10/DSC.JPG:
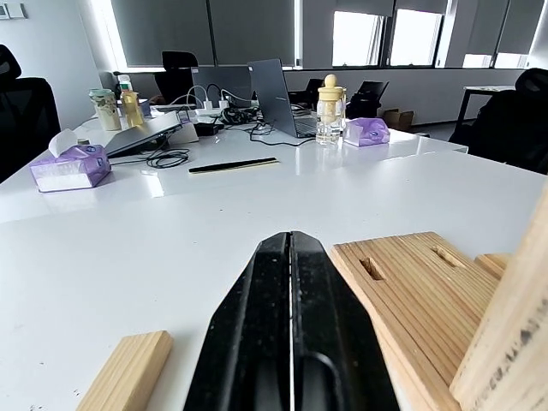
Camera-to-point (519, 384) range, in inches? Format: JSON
{"answer_in": 4.5}
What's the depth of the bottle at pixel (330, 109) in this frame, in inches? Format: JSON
{"answer_in": 30.6}
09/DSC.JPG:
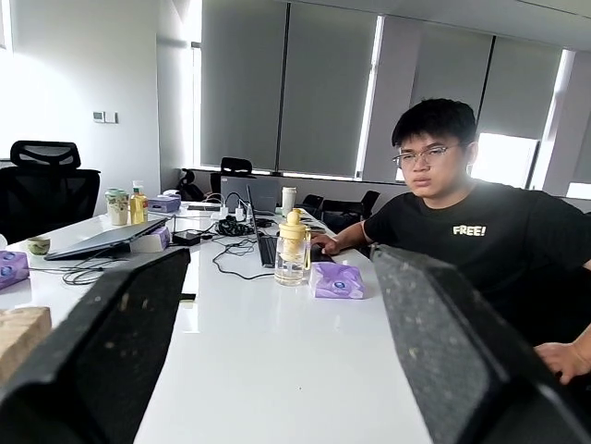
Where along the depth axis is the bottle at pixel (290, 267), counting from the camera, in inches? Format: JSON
{"answer_in": 27.8}
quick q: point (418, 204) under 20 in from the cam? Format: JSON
{"answer": false}
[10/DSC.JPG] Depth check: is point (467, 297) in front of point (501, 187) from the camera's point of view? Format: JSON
{"answer": true}
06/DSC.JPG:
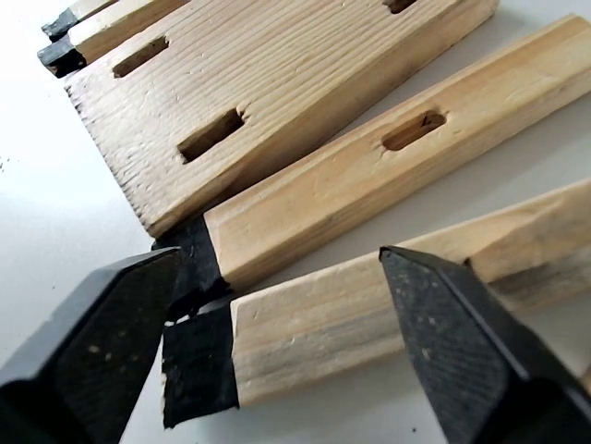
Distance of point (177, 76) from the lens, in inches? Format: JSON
{"answer_in": 6.2}
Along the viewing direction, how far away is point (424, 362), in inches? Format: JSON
{"answer_in": 2.8}
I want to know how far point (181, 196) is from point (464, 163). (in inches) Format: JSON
{"answer_in": 5.3}
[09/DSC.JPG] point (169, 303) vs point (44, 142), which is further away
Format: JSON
{"answer": "point (44, 142)"}
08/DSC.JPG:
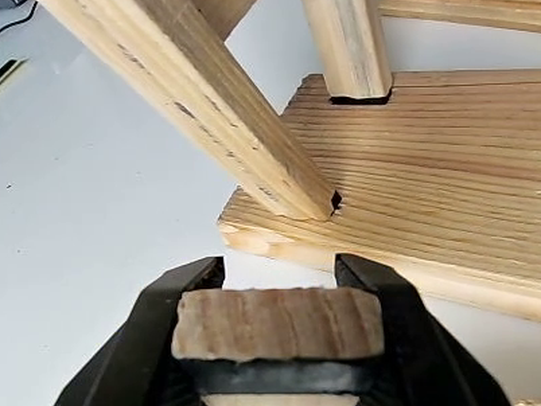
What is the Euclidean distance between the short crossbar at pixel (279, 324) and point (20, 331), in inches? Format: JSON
{"answer_in": 10.4}
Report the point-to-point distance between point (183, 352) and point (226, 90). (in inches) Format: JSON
{"answer_in": 4.1}
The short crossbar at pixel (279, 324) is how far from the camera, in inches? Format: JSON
{"answer_in": 2.4}
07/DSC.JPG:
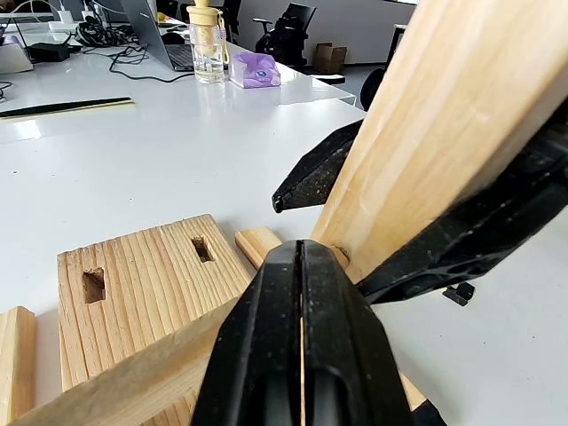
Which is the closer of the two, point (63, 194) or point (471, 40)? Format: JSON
{"answer": "point (471, 40)"}
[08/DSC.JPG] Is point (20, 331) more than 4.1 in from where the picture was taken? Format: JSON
{"answer": true}
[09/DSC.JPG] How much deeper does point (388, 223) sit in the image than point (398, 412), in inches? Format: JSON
{"answer_in": 25.1}
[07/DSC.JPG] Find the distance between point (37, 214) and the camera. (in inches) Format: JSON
{"answer_in": 10.8}
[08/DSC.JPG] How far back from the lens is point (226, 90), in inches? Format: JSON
{"answer_in": 5.7}
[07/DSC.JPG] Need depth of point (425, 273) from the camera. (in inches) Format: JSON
{"answer_in": 3.4}
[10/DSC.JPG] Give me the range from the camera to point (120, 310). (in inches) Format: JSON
{"answer_in": 9.9}
